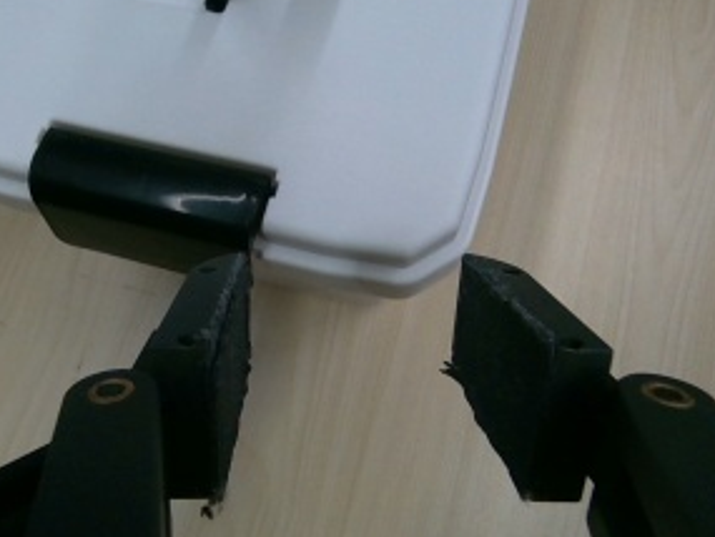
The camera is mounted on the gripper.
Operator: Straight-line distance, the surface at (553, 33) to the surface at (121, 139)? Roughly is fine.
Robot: The distance is about 27 cm.
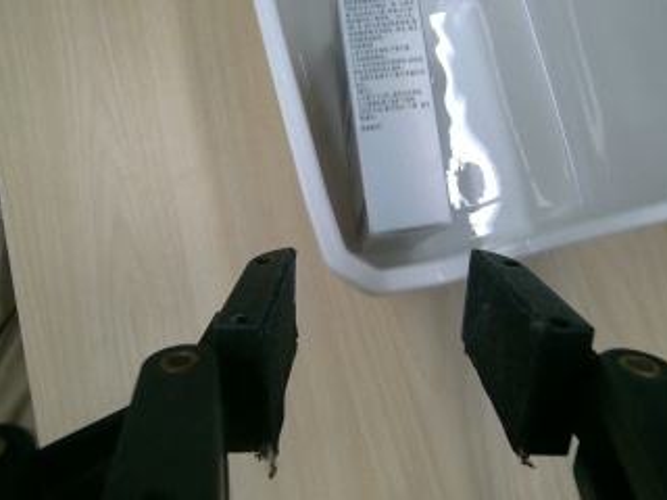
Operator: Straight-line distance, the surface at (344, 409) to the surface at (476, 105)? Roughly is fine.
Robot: The distance is about 21 cm.
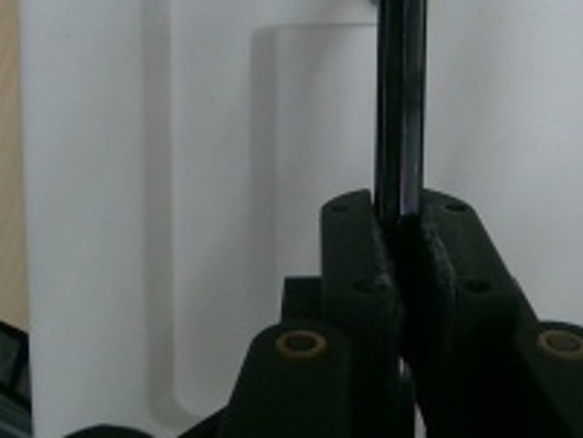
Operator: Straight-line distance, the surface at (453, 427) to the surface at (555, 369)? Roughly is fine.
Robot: The distance is about 2 cm.
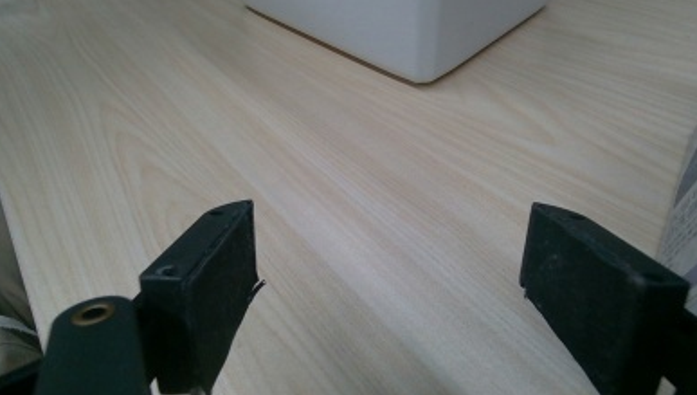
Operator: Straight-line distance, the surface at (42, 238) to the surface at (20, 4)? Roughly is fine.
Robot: The distance is about 37 cm.
